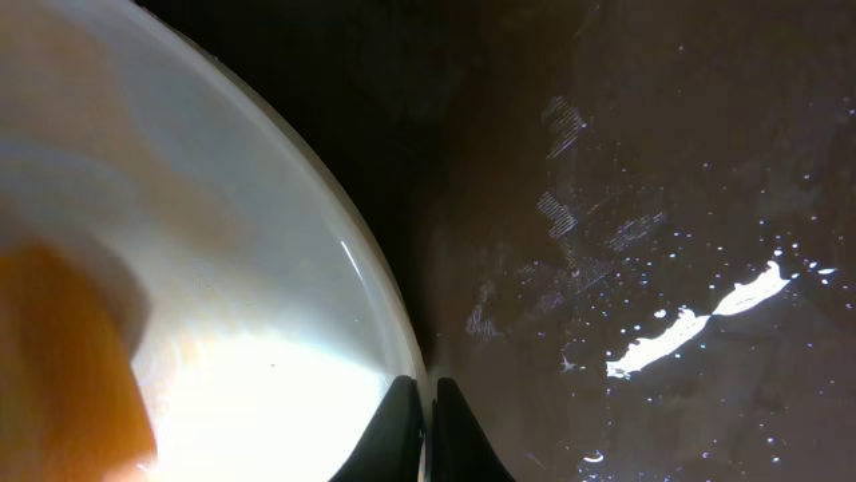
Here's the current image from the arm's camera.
[request] Could you tell me the side and height adjustment to line the gripper up with the brown tray near x=696, y=322? In centimetres, please.
[reply] The offset is 5.6 centimeters to the right and 1.9 centimeters up.
[request] is the wet tray near x=642, y=201 on the gripper's right side
Return a boolean.
[reply] true
[request] Looking at this wrist-camera photo, should the end effector go up or down to be pointed right at the wet tray near x=642, y=201?
[reply] Up, toward the wet tray near x=642, y=201.
